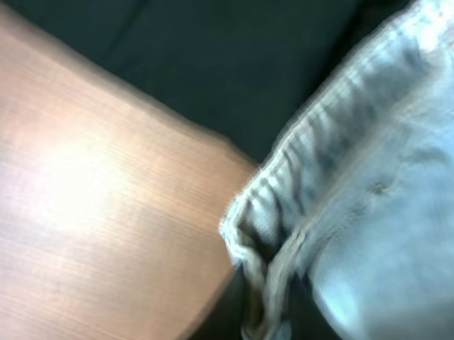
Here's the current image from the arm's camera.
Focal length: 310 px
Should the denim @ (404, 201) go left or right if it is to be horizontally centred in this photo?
left
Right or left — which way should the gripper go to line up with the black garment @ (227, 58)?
left
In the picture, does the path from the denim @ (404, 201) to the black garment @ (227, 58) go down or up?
up
